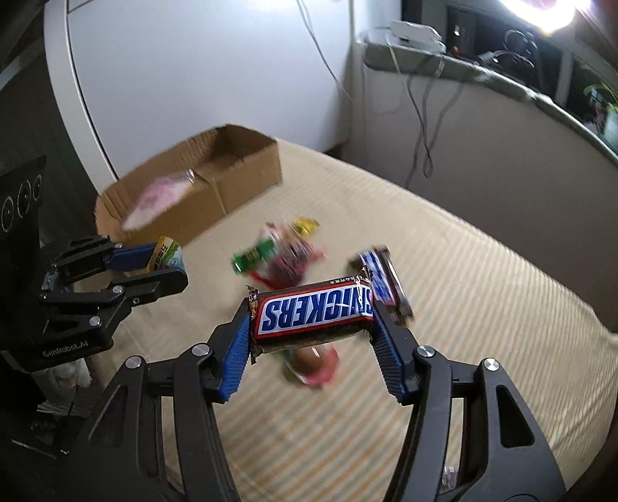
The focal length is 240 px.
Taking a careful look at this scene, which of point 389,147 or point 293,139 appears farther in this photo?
point 389,147

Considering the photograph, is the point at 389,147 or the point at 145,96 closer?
the point at 145,96

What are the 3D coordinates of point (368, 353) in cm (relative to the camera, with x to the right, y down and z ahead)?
(4.8, 8.9, 17.7)

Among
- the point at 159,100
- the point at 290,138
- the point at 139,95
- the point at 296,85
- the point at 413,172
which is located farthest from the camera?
the point at 413,172

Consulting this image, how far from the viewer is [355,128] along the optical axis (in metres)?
0.65

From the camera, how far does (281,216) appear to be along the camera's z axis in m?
0.29

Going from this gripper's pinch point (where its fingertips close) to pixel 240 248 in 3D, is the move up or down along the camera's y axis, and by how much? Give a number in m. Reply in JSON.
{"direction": "up", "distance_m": 0.032}

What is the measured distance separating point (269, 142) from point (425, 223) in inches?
9.11

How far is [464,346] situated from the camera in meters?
0.17

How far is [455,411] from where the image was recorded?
5.13 inches

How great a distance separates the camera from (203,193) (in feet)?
0.80

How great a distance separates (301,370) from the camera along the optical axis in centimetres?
16.5

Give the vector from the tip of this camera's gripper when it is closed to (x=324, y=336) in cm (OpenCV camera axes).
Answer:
(0.5, 0.5, -2.8)

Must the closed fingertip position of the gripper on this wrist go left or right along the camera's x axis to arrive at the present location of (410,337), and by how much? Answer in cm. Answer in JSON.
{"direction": "right", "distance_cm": 3.9}

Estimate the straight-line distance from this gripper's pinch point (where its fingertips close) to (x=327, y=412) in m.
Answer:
0.09

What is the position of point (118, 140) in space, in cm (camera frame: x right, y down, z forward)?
(-29.8, -16.1, 25.3)

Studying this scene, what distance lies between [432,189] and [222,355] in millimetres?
648

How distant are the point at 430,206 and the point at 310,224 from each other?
0.16 m

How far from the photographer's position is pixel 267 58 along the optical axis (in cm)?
36.0

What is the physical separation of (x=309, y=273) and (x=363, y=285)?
0.13 meters

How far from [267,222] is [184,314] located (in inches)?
5.65

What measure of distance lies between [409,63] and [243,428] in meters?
0.69

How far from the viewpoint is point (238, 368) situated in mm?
80

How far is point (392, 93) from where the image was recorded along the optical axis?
493 mm

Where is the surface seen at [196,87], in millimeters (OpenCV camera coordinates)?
(-192, -266, 305)

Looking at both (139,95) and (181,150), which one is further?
(181,150)

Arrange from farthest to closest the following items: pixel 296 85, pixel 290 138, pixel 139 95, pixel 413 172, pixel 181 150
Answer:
pixel 413 172 > pixel 290 138 > pixel 296 85 > pixel 181 150 > pixel 139 95
